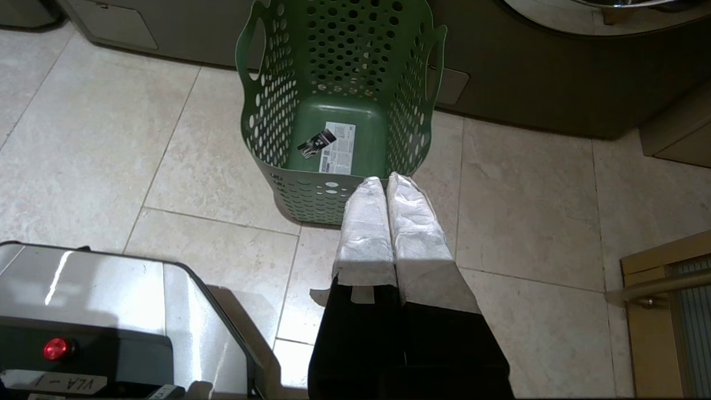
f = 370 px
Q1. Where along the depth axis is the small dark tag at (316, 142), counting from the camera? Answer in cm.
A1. 88 centimeters

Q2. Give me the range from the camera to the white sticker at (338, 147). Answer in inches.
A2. 35 inches

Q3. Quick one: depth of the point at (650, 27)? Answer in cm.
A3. 61 centimeters

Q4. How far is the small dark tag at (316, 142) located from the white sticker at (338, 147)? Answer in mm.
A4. 52 millimeters

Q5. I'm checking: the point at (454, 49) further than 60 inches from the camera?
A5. No

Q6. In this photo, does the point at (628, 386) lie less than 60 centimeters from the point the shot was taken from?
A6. No

